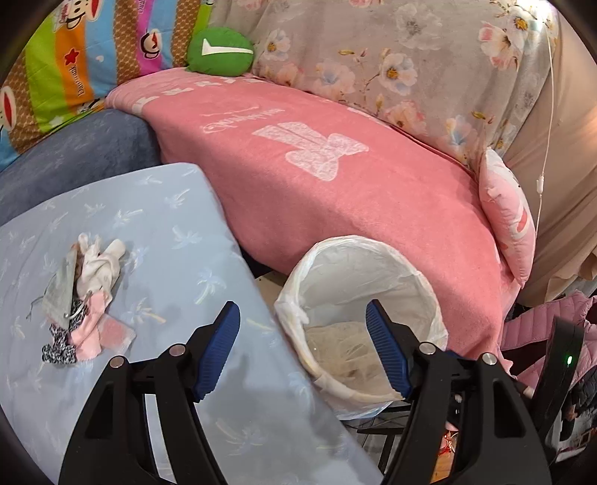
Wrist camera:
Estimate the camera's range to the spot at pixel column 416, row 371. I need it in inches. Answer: 2.7
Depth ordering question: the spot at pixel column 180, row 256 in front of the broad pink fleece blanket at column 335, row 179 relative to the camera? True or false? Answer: true
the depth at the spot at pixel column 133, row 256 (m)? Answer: 0.246
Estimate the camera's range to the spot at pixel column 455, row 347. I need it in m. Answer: 0.371
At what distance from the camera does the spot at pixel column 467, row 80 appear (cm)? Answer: 51.2
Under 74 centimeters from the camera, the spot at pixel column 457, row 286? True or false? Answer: true
